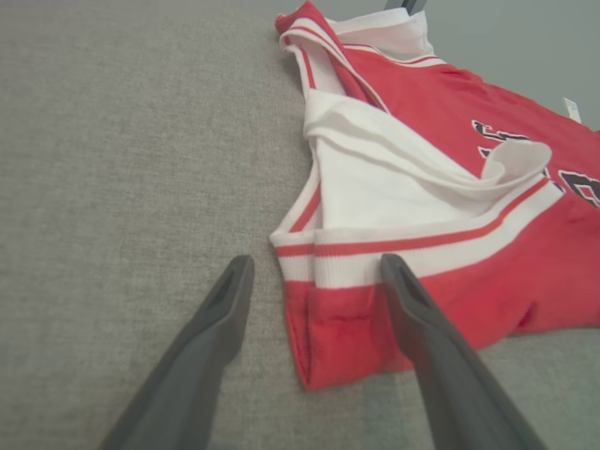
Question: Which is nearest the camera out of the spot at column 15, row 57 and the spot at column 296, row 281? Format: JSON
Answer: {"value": "spot at column 296, row 281"}

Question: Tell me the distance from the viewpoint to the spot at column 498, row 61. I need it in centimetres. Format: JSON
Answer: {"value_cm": 63.4}

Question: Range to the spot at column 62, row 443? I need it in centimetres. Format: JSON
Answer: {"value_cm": 7.3}

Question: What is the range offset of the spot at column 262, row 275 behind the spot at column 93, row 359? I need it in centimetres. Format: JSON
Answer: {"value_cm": 2.6}

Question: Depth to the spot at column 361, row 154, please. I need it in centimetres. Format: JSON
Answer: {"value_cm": 14.4}

